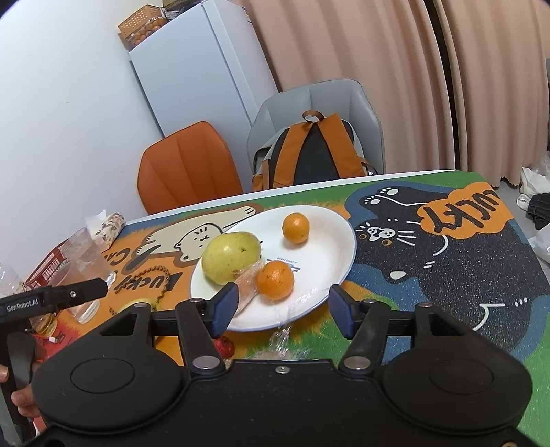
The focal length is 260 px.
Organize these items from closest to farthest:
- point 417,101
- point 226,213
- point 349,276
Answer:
point 349,276 < point 226,213 < point 417,101

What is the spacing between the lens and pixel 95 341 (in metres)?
0.054

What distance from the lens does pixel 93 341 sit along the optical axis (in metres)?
0.053

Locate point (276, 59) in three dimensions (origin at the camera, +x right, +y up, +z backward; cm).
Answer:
(-3.2, 95.4, -124.1)

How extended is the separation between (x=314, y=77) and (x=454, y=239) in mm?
1339

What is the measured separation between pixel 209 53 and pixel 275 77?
0.528 metres

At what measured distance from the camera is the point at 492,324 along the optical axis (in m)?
0.165

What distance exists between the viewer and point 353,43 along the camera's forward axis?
1.072m

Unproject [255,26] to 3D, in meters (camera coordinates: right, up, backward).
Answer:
(-0.151, 1.140, -1.127)

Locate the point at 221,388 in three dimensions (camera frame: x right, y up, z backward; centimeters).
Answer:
(-1.4, -3.6, -4.8)

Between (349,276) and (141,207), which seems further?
(141,207)

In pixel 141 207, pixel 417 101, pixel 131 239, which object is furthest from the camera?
pixel 417 101

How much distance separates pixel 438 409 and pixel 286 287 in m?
0.232

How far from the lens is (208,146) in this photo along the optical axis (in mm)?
1051

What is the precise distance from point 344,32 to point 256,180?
0.999 metres

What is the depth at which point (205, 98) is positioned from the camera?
3.351ft

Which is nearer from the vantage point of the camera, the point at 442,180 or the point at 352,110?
the point at 442,180

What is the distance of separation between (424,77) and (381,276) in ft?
4.403

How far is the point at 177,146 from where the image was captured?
1.094 m

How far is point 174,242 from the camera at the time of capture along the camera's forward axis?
0.495 metres

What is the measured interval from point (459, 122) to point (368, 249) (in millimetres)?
1383

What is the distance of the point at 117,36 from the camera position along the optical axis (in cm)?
84.4
